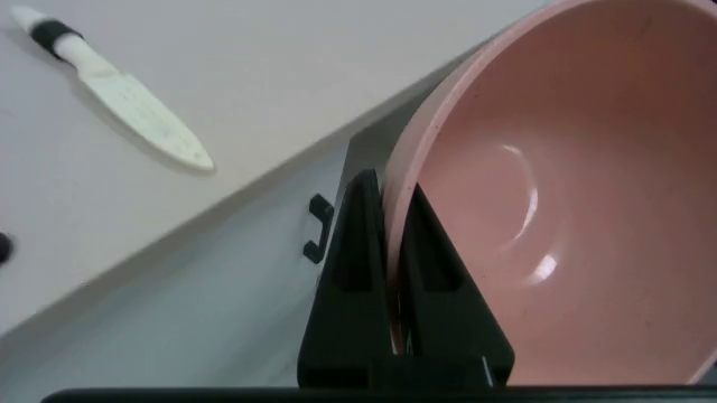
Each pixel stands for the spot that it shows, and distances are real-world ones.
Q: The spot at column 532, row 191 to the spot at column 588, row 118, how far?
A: 39 mm
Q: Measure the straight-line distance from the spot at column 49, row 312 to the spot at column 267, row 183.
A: 122 mm
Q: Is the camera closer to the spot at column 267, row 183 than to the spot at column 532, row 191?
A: no
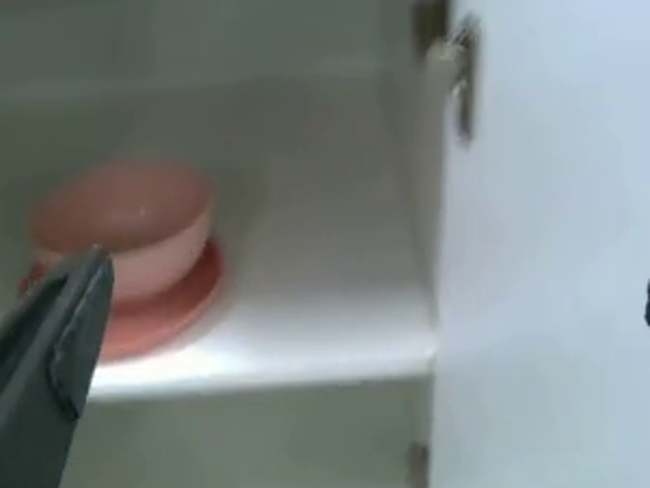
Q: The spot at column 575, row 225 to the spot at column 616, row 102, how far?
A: 54 mm
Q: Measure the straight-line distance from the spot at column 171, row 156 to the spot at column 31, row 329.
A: 625 mm
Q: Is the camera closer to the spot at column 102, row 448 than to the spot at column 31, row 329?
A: no
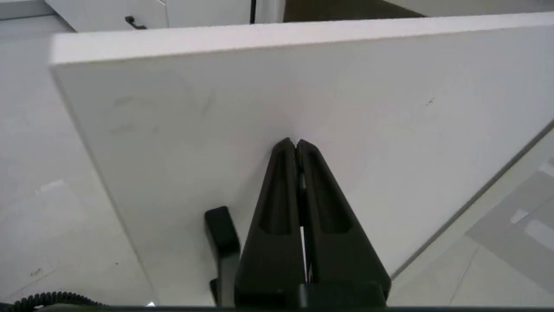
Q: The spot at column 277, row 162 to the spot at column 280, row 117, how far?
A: 20 mm
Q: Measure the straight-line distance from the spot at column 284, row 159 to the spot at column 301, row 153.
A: 8 mm
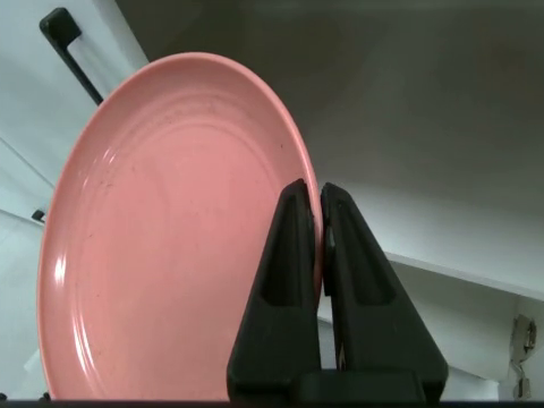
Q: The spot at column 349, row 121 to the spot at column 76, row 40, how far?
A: 323 mm
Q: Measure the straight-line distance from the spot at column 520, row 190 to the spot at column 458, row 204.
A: 62 mm
